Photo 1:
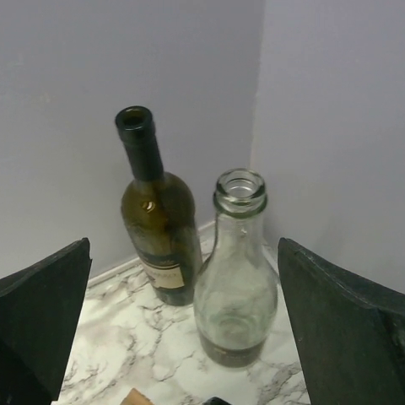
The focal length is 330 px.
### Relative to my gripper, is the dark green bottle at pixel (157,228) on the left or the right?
left

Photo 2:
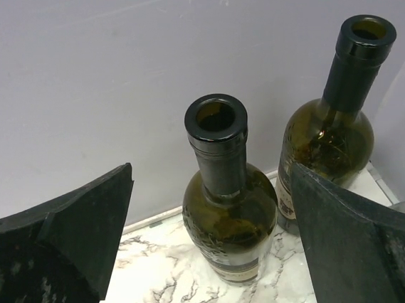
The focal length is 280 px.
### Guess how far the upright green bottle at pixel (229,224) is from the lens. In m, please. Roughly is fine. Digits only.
0.19

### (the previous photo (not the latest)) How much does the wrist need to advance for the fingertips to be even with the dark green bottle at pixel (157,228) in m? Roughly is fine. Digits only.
0.11

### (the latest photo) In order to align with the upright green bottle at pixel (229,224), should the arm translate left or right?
right

